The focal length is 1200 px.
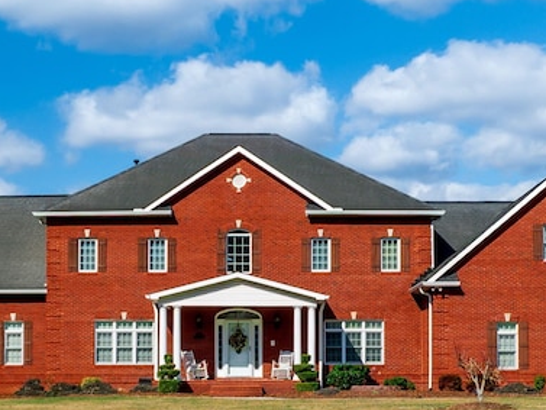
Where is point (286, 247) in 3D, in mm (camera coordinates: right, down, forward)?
(446, 1439, 41313)

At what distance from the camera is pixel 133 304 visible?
136ft

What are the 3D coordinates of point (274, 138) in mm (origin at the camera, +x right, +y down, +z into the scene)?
(53, -2482, 44856)

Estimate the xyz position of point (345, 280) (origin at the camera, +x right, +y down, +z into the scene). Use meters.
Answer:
(2.48, 2.58, 41.42)

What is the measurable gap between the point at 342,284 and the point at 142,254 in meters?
6.94

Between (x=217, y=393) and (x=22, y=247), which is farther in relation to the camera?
(x=22, y=247)

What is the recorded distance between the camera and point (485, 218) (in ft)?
150

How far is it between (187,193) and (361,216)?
237 inches

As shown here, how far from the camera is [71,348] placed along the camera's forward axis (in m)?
41.3

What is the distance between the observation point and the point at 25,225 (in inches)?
1789

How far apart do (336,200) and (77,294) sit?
31.2ft

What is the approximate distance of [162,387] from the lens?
38.0m

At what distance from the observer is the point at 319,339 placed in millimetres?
40867

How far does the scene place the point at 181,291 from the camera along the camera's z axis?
39086mm

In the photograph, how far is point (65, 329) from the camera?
136ft

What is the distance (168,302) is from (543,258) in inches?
487

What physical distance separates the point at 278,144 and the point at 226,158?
157 inches

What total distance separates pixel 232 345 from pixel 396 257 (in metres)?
6.39

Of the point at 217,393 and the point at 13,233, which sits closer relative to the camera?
the point at 217,393

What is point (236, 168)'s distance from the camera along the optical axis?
41.3 m
